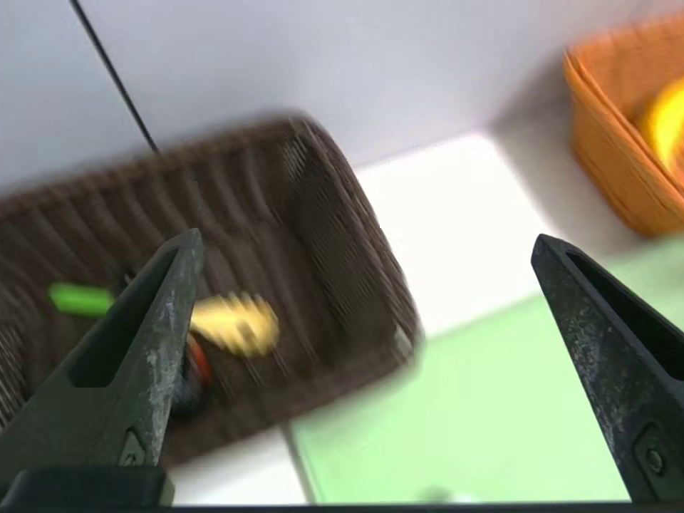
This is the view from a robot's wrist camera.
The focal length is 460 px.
Input: Tell me if the yellow pasta spoon near (x=234, y=323) is farther away than the spot at pixel (x=440, y=142).
Output: No.
Input: distance camera the spot at pixel (x=41, y=33)
Output: Approx. 22.4 cm.
Input: The spot at pixel (x=667, y=385) is how far from the camera?
Output: Approx. 7.5 cm.
Input: Depth estimate for the spot at pixel (x=234, y=348), please.
Output: Approx. 33.8 cm.
Input: Which one is closer to the lens, the spot at pixel (x=206, y=55) or the spot at pixel (x=380, y=442), in this image?
Output: The spot at pixel (x=206, y=55).
Input: How far off is the spot at pixel (x=3, y=245) from whoever took this picture?
Output: Approx. 30.7 cm.
Input: In three-dimensional space, how far apart are the yellow pasta spoon near (x=234, y=323) and the spot at pixel (x=234, y=348)?
Output: Approx. 1.8 cm.
